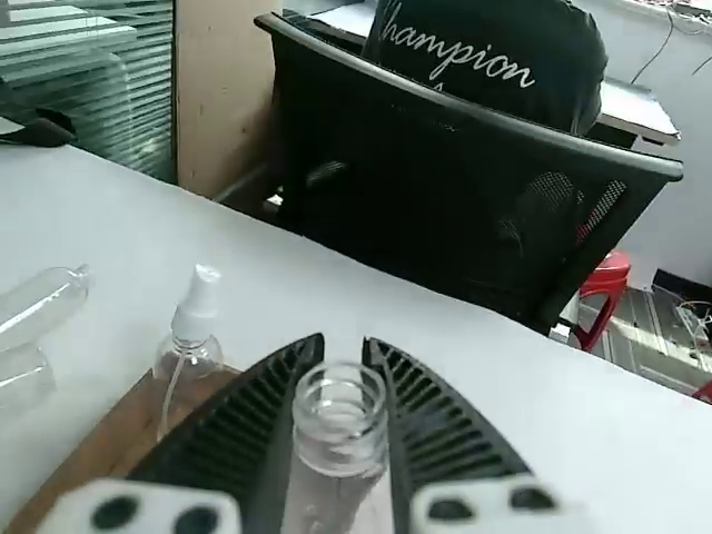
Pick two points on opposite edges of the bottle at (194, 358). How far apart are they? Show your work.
True span ≈ 3.9 cm
Edge pixels: (161, 343), (220, 370)
Span in pixels = √((220 − 161)² + (370 − 343)²) = 65 px
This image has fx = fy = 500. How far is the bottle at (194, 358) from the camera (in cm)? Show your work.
Distance = focal length × true span ÷ span in pixels = 500 × 3.9 ÷ 65 = 30.0 cm
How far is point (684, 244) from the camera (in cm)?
199.9
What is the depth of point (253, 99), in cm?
137.1
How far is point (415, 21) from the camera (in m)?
0.75
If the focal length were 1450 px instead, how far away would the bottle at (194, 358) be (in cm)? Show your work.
Distance = focal length × true span ÷ span in pixels = 1450 × 3.9 ÷ 65 = 87.0 cm
